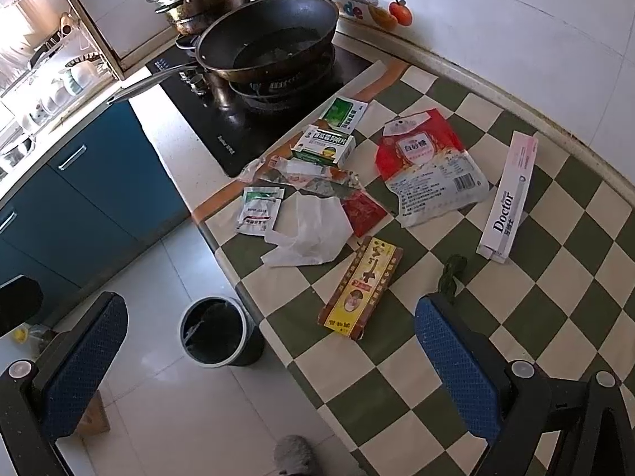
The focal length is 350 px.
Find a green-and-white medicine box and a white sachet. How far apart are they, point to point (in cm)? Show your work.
Green-and-white medicine box: pixel (323, 147), depth ≈ 59.7 cm
White sachet: pixel (259, 210), depth ≈ 58.1 cm
Difference in the image plane ≈ 15.6 cm
Depth difference = 59.7 - 58.1 = 1.6 cm
Distance = sqrt(difference in the image plane^2 + depth difference^2) = sqrt(15.6^2 + 1.6^2) = 15.7 cm
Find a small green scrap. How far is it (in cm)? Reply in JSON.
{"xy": [451, 274], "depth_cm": 40.3}
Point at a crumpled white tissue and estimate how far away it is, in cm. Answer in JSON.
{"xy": [309, 230], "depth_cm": 48.8}
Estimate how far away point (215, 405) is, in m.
1.085
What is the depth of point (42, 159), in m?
1.029
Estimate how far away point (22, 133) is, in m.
1.257
